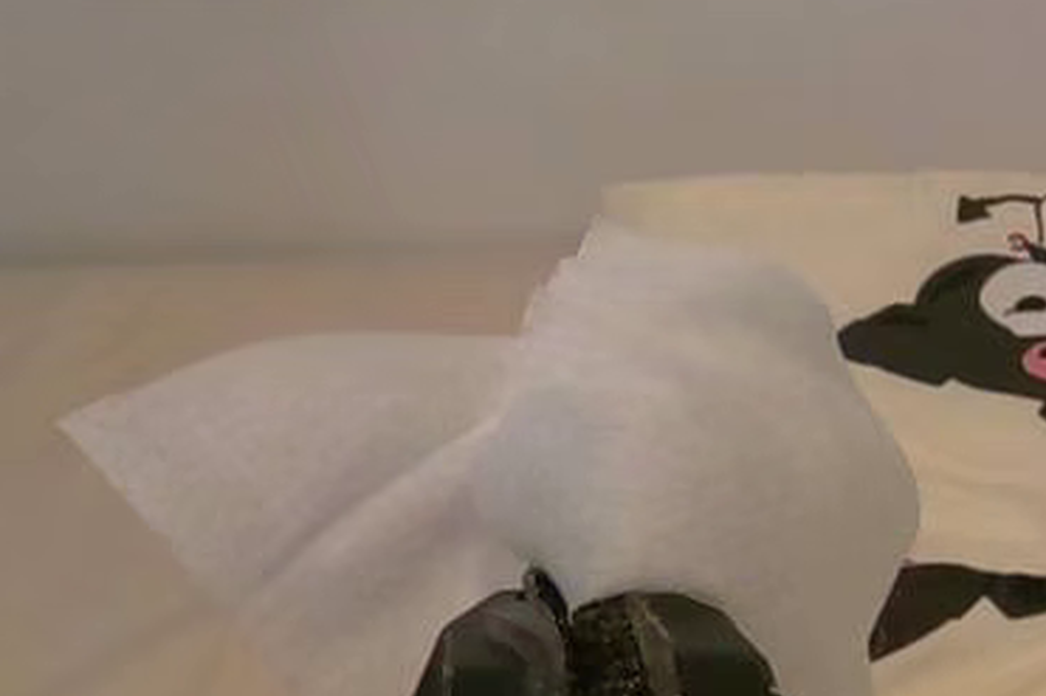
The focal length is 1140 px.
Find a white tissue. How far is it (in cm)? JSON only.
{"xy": [672, 432], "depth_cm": 10.9}
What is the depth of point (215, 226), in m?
0.925
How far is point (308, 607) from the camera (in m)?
0.127
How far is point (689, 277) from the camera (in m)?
0.132
